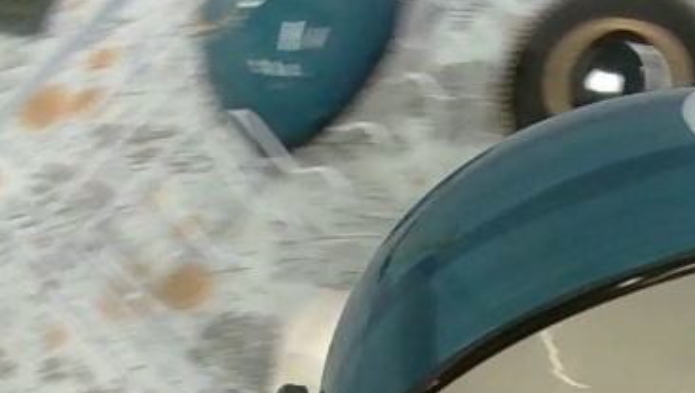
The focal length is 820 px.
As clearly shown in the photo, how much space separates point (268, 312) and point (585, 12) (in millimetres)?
229

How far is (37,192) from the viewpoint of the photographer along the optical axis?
0.563 meters

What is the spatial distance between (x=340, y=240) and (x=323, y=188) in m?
0.038

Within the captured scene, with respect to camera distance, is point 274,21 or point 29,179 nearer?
point 274,21

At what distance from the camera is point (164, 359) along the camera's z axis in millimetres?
468

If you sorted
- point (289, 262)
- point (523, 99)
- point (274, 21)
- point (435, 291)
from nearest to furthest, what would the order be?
point (435, 291) < point (523, 99) < point (274, 21) < point (289, 262)

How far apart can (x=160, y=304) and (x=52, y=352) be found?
7.6cm

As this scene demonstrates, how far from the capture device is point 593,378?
0.512 ft

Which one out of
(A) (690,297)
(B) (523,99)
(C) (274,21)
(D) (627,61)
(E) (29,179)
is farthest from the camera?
(E) (29,179)

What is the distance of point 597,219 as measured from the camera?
3.89 inches

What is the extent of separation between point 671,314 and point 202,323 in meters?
0.358

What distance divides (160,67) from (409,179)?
21.1 centimetres

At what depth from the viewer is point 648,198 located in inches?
3.89

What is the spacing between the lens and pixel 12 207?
56.2cm

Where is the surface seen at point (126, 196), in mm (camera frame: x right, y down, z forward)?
(-144, 1, 538)

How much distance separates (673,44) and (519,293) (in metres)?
0.284

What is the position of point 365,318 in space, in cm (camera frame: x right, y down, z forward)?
(0.3, 1.8, 11.8)

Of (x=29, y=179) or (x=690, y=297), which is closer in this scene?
(x=690, y=297)

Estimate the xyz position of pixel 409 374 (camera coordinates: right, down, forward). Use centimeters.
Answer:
(0.8, 2.2, 9.9)

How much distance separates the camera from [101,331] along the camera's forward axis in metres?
0.491

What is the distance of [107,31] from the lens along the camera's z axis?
621 mm

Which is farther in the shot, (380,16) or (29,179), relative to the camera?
(29,179)

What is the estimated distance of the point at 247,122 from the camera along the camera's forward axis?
1.417ft
